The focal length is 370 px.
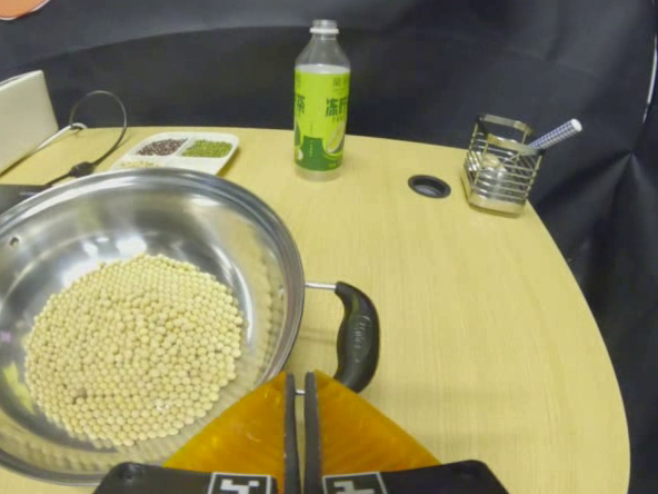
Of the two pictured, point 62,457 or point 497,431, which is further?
point 497,431

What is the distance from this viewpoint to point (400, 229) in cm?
36.3

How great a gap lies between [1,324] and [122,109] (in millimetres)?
641

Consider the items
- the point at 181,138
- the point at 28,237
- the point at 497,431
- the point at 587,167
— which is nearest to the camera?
the point at 497,431

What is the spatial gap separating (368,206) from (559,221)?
2.104 feet

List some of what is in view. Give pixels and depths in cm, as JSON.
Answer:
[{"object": "steel pot", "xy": [102, 318], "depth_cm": 21.8}, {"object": "wooden bench", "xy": [468, 329], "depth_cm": 26.3}]

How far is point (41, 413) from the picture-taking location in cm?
15.1

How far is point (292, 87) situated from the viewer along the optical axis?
0.614 meters

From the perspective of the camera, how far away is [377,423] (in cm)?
10.5

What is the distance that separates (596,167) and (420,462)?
0.863 metres

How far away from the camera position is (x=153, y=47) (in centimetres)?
54.8

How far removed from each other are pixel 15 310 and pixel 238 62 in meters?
0.602

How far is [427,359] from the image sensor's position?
24.0 cm

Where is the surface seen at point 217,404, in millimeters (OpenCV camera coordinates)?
(-64, 107, 187)

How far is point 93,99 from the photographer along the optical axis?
24.06 inches

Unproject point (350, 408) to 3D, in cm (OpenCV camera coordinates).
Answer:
(0.9, 6.5, 11.5)

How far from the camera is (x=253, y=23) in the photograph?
52.9cm

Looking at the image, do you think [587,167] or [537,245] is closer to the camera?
[537,245]
